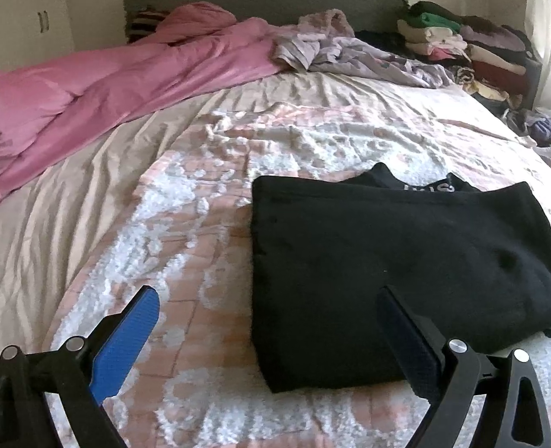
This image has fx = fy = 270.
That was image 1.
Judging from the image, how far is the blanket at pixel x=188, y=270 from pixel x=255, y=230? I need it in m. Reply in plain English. Estimated: 0.075 metres.
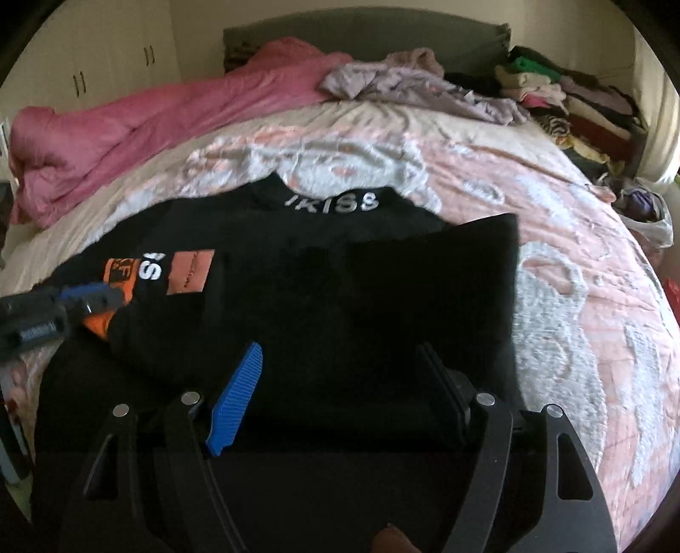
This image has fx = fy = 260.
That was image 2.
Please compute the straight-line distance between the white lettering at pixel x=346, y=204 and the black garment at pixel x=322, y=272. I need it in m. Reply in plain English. It comes to 0.086 metres.
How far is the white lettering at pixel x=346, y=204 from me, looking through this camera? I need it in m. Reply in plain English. It's roughly 0.240 metres from the lens.
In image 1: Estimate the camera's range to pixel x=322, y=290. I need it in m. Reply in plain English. About 0.200 metres.
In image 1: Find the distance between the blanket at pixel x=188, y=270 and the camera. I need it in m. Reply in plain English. The blanket at pixel x=188, y=270 sits about 0.243 metres away.
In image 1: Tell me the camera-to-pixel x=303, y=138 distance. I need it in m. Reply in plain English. That's 0.409 metres.
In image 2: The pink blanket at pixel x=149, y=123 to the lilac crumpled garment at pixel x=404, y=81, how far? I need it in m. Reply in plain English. 0.865 metres
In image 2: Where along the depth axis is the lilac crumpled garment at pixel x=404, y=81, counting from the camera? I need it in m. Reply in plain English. The camera is 0.695 metres from the lilac crumpled garment at pixel x=404, y=81.
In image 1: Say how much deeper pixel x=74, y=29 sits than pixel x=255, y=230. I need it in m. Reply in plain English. Around 1.178 metres deeper.
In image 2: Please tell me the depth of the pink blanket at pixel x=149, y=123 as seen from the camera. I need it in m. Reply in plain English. Looks like 0.554 metres.
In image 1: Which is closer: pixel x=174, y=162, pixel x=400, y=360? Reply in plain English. Looks like pixel x=400, y=360.
